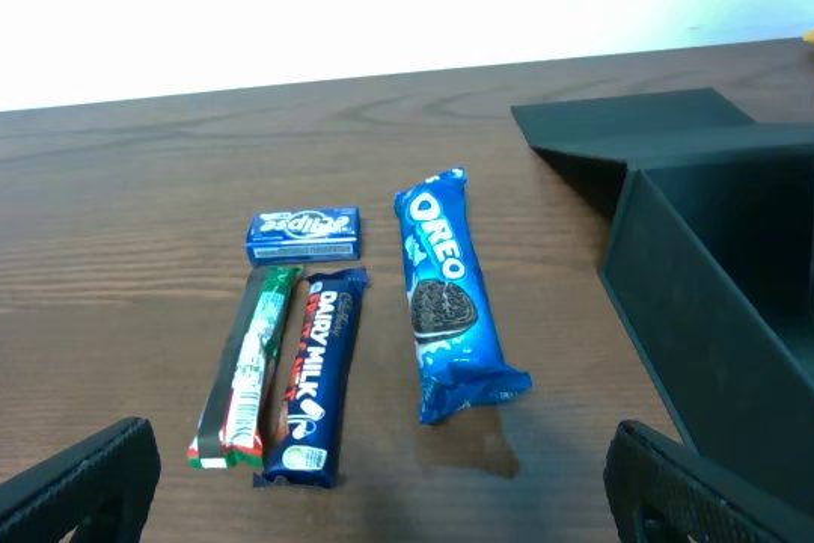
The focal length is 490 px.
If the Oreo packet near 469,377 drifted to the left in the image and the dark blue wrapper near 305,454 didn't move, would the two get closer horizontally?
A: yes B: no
A
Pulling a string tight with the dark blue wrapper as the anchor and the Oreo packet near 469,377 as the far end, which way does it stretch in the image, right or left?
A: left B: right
B
